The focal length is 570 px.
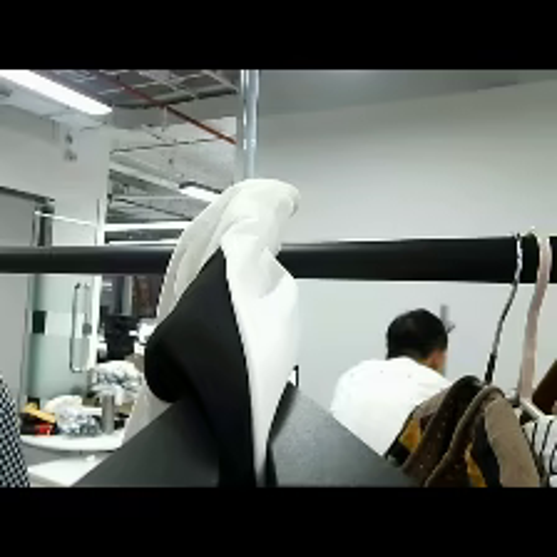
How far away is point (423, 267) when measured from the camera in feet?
1.412

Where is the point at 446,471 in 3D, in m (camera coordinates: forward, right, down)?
(0.353, 0.127, 0.100)

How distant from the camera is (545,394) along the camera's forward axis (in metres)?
0.374

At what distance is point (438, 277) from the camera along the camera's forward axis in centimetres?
42.8

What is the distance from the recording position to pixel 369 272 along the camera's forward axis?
0.455m

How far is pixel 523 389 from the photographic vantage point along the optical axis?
36.6cm

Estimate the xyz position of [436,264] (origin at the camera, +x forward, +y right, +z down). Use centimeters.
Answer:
(42.6, 14.5, -3.3)

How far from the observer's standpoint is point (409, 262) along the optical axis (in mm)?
436

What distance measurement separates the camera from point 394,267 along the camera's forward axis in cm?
44.4

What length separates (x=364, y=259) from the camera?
457 millimetres

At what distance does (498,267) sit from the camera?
40.5 centimetres
